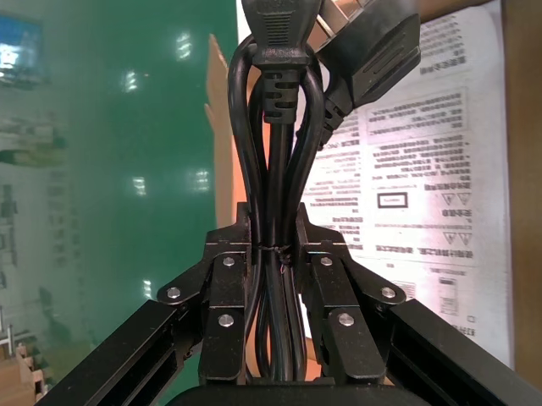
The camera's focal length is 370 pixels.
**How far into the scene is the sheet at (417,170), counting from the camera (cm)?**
22

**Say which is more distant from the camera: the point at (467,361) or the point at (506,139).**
point at (506,139)

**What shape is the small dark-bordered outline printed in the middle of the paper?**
Rectangle

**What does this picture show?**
A black gripper holds a bundled black power cable above an open cardboard box with a printed sheet of paper in it, beside a shiny green surface.

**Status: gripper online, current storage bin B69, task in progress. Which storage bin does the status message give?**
Bin B69

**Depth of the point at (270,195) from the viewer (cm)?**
14

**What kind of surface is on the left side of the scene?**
It is a smooth, glossy green surface that reflects the lights.

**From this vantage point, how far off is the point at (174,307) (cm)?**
10

